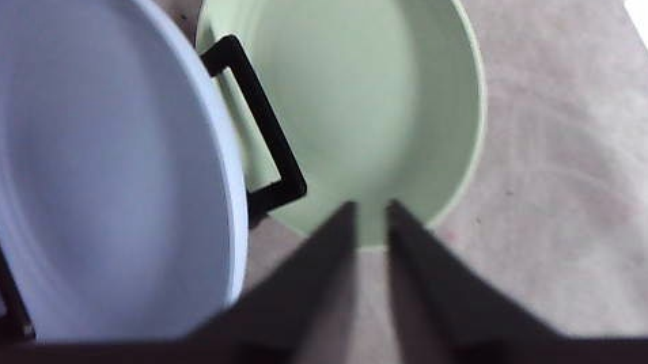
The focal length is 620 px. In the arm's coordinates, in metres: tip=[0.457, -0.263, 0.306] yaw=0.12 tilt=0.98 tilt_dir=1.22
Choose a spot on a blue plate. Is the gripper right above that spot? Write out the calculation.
Blue plate: pixel (76, 150)
Where the gripper would land: (133, 321)
Offset right in the image ~ -0.037 m
Offset up in the image ~ 0.076 m
Image right, in the arm's axes = (cos(yaw), sin(yaw)) = (cos(0.12), sin(0.12)) = (0.993, 0.120)
Image up, in the arm's axes = (-sin(yaw), cos(yaw)) = (-0.120, 0.993)
Move = offset right * image right + offset up * image up = -0.037 * (0.993, 0.120) + 0.076 * (-0.120, 0.993) = (-0.046, 0.071) m
Goal = tip + move = (0.457, -0.263) + (-0.046, 0.071) = (0.411, -0.192) m
Distance to move = sqrt((-0.046)**2 + 0.071**2) = 0.085 m
Lined up (within 0.02 m)? 0.085 >= 0.02, so no
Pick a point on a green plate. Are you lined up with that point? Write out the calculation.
Green plate: pixel (348, 67)
Where the gripper would land: (133, 321)
Offset right in the image ~ 0.094 m
Offset up in the image ~ 0.147 m
Image right, in the arm's axes = (cos(yaw), sin(yaw)) = (cos(0.12), sin(0.12)) = (0.993, 0.120)
Image up, in the arm's axes = (-sin(yaw), cos(yaw)) = (-0.120, 0.993)
Move = offset right * image right + offset up * image up = 0.094 * (0.993, 0.120) + 0.147 * (-0.120, 0.993) = (0.076, 0.157) m
Goal = tip + move = (0.457, -0.263) + (0.076, 0.157) = (0.533, -0.106) m
Distance to move = sqrt(0.076**2 + 0.157**2) = 0.174 m
Lined up (within 0.02 m)? 0.174 >= 0.02, so no
